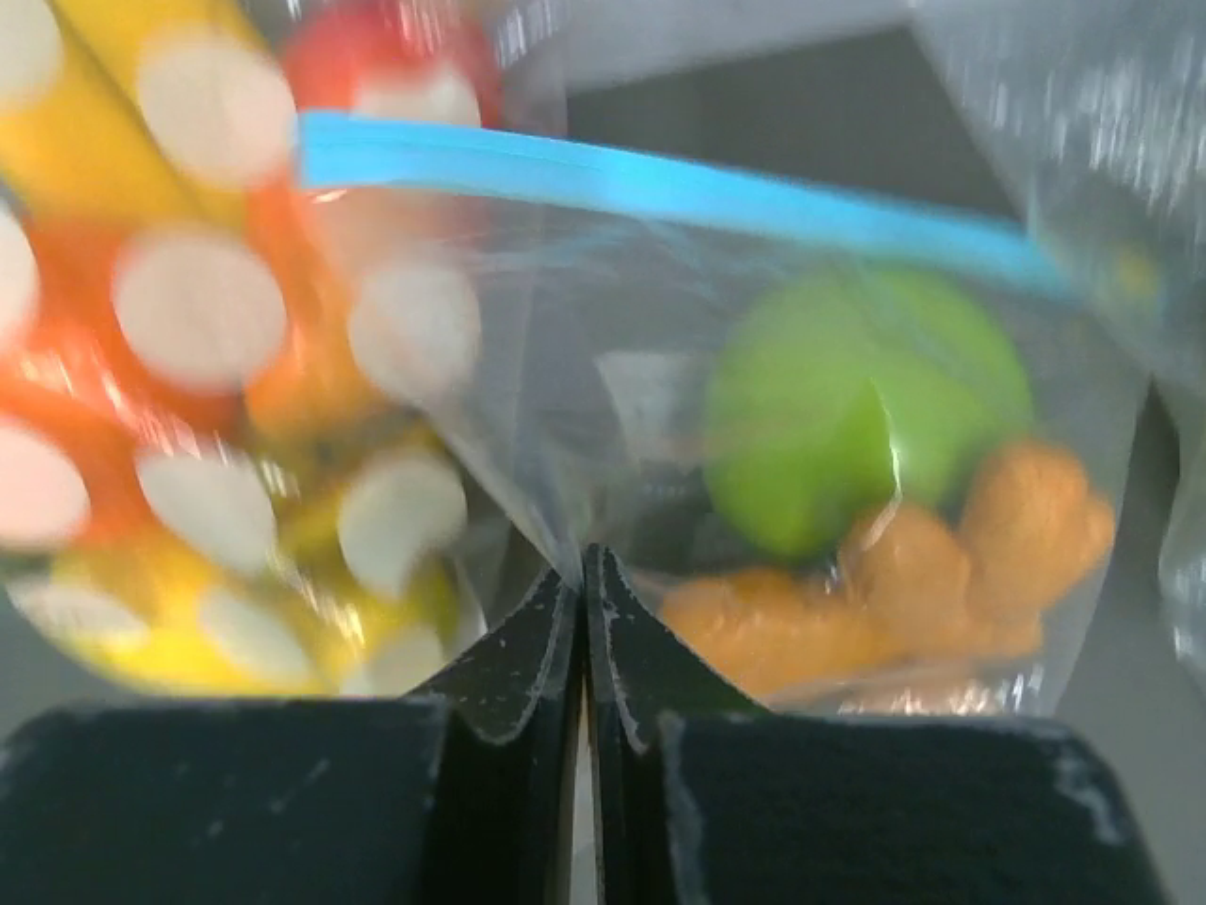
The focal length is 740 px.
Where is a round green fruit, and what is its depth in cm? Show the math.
Location: (863, 387)
Endpoints: (806, 279), (893, 497)
Apparent span = sqrt((893 - 806)^2 + (497 - 279)^2) = 235 px
True span ≈ 6.6 cm
Depth = focal length * true span / apparent span = 740 * 6.6 / 235 = 20.8 cm
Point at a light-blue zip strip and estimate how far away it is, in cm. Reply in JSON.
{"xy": [345, 149], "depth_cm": 14.0}
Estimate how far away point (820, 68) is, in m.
0.24
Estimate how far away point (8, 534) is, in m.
0.15
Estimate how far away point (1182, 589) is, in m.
0.21
